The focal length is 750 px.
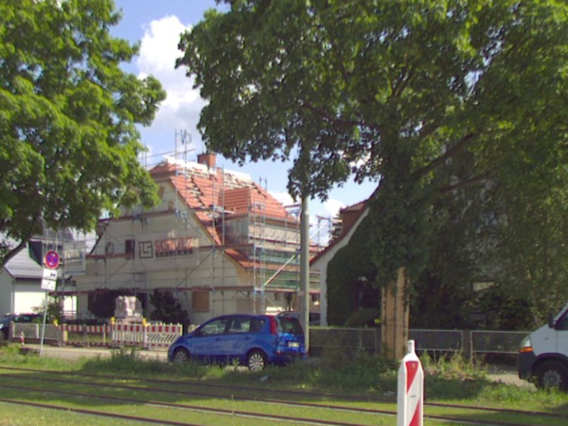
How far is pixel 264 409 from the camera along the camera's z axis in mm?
11943

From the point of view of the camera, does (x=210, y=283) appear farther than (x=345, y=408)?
Yes

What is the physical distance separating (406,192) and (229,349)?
19.6 ft

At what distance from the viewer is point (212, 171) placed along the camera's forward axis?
4531cm

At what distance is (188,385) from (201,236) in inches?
912

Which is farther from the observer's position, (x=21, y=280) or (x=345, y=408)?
(x=21, y=280)

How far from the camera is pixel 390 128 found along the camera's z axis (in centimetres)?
1638

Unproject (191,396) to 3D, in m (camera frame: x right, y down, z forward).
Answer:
(-1.71, 3.30, 13.58)

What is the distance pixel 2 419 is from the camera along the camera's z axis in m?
9.71

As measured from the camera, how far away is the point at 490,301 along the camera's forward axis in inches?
964

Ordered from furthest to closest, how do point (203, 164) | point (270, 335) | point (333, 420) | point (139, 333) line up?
point (203, 164) > point (139, 333) > point (270, 335) > point (333, 420)

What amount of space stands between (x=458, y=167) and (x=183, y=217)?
18.1m

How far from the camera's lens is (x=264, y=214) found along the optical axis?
118ft

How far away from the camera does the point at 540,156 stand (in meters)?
14.5

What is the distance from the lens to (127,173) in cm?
2957

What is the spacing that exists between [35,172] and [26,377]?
278 inches

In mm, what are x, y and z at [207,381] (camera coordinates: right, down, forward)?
(-1728, 3694, 16609)

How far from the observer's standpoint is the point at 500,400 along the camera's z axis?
12966mm

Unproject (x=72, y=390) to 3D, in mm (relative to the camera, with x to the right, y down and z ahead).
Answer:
(-4261, 3463, 14555)

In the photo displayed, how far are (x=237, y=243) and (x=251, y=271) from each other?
8.50 ft

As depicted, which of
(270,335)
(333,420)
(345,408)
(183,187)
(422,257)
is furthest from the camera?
(183,187)

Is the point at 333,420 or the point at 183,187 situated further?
the point at 183,187

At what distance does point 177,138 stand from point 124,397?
88.1ft
